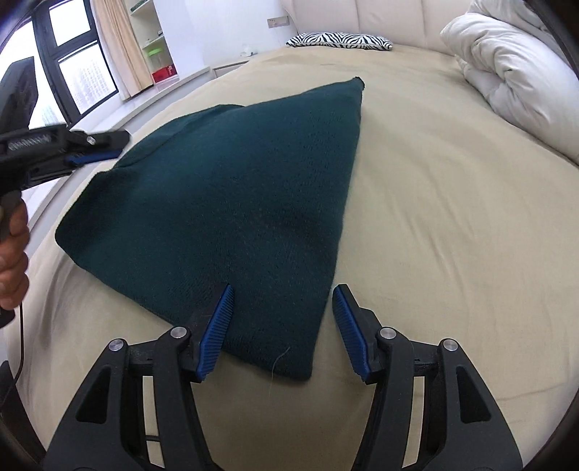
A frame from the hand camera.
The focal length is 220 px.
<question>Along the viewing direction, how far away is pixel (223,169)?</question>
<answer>About 15.7 cm from the camera.</answer>
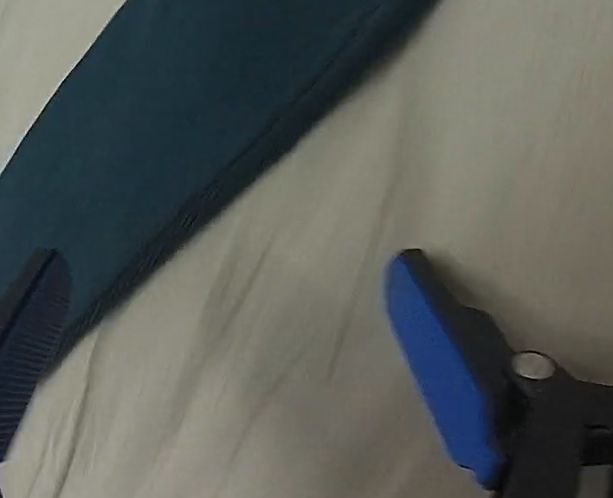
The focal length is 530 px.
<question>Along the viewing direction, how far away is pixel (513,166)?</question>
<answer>About 11.8 cm from the camera.</answer>
